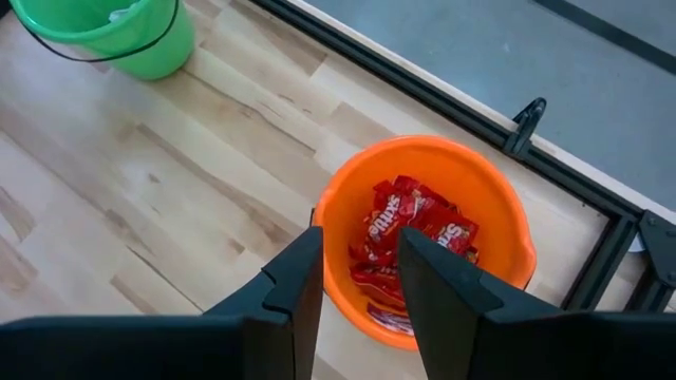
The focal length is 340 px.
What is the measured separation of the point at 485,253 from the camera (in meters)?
0.302

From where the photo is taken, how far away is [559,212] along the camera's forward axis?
39.1 centimetres

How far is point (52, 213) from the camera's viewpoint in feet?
1.433

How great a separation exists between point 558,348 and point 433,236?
286mm

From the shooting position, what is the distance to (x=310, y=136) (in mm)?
436

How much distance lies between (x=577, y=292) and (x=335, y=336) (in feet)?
0.862

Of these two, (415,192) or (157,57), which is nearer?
(415,192)

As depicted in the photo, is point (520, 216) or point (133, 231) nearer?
point (520, 216)

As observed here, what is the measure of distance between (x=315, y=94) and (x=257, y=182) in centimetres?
13.6

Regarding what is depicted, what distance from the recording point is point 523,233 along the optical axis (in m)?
0.262

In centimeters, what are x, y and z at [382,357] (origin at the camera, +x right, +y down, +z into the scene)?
(5.0, 18.3, 37.1)

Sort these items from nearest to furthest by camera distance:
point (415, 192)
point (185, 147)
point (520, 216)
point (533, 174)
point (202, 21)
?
point (520, 216) → point (415, 192) → point (533, 174) → point (185, 147) → point (202, 21)

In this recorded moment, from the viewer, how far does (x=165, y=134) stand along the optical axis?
45.1 cm

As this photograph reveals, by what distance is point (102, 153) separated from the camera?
17.78 inches

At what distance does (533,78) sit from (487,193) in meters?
1.281

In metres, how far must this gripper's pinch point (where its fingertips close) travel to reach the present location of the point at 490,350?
0.054

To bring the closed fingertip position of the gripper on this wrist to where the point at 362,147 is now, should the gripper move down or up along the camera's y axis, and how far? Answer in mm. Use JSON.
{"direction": "up", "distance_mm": 69}

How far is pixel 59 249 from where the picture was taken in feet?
1.395

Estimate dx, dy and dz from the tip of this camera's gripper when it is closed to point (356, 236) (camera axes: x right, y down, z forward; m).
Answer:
(0.010, 0.032, 0.245)

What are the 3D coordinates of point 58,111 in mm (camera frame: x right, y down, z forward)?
(-385, -106, 472)

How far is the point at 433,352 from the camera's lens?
0.266 feet

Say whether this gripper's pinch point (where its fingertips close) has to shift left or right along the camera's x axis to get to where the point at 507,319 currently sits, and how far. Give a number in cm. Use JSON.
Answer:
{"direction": "right", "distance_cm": 1.8}

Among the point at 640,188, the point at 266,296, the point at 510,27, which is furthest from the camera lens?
the point at 510,27

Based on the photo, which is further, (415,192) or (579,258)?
(579,258)

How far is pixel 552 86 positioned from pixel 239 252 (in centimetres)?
138.3

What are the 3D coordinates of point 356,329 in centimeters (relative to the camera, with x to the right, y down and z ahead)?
(2.2, 15.7, 38.0)

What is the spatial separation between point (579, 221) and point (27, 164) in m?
0.695
